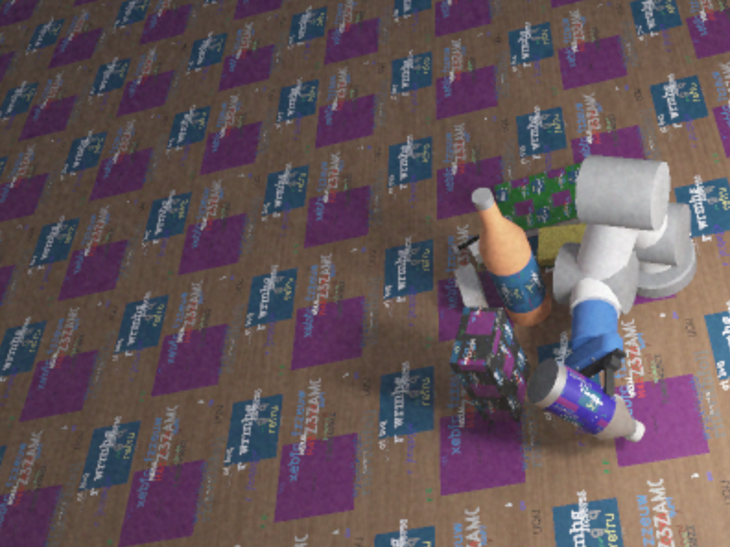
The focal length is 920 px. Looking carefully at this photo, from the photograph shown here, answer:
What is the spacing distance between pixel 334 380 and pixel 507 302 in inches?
13.24

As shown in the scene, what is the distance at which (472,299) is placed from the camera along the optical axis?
5.056 ft

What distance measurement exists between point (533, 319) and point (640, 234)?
259 millimetres

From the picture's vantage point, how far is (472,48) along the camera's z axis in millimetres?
1989

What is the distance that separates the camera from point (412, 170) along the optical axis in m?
1.837

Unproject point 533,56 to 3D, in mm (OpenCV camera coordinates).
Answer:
(359, -463, 1903)

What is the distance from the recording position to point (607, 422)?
4.070 feet

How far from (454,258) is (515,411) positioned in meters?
0.359

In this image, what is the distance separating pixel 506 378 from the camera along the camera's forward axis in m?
1.362

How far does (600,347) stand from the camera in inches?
50.52

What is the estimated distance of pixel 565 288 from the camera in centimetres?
139.9

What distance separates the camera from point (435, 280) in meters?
1.651

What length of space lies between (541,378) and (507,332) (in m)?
0.134

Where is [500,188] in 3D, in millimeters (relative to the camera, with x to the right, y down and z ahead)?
(254, -158, 1693)
